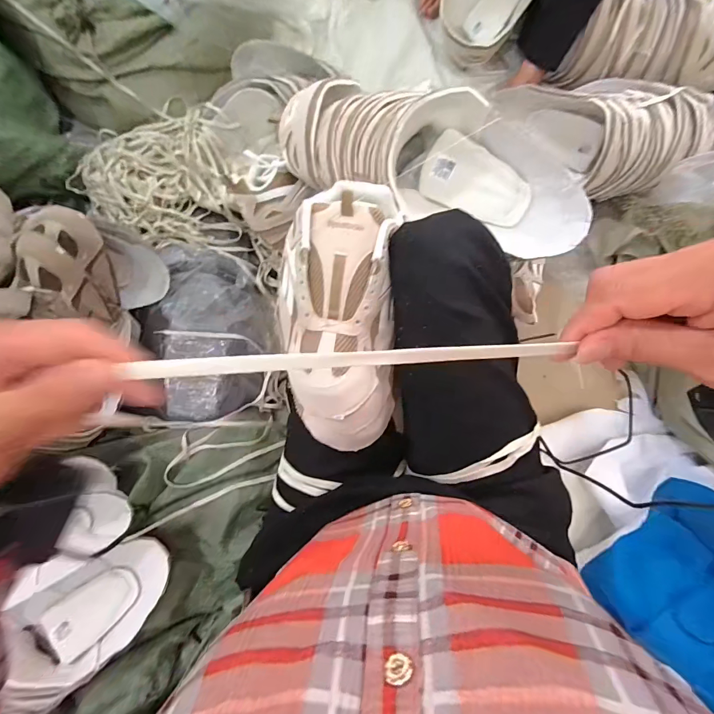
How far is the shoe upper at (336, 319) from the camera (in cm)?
37.2
